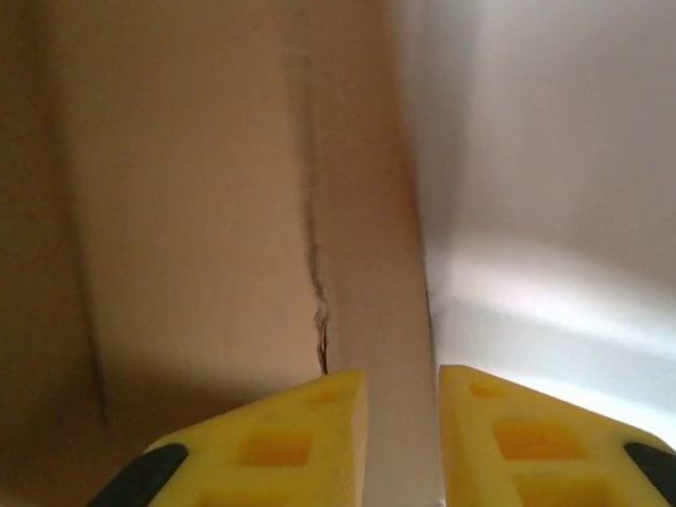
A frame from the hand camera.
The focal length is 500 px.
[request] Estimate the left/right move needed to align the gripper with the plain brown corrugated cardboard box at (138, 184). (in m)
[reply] Left 0.095 metres
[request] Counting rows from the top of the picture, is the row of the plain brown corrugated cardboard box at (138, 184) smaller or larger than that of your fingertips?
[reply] Smaller
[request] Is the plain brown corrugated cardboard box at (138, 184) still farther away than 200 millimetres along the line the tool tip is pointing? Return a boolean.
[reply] False
